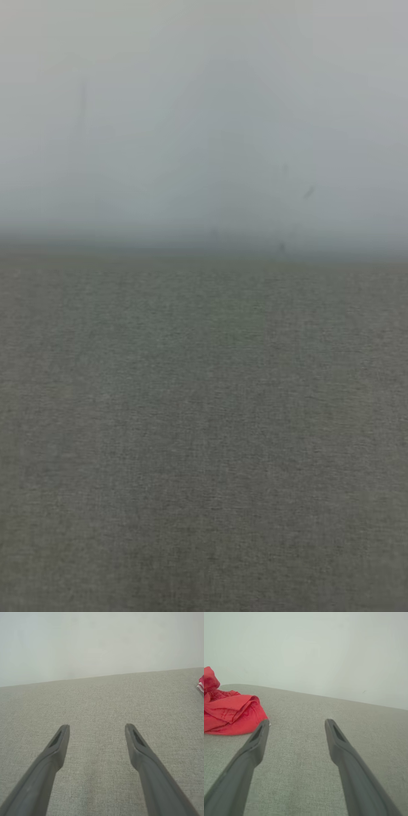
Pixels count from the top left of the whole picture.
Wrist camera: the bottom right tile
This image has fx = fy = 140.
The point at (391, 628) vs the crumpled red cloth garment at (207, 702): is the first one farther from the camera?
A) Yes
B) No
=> A) Yes
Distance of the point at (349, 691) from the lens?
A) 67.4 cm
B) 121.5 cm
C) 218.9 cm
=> A) 67.4 cm
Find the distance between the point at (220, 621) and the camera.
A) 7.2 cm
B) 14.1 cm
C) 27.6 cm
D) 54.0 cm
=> D) 54.0 cm
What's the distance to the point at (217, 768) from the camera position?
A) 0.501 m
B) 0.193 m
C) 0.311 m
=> B) 0.193 m
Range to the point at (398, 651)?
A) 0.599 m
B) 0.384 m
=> A) 0.599 m
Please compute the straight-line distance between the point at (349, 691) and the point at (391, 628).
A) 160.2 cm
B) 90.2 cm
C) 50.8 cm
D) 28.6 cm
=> D) 28.6 cm
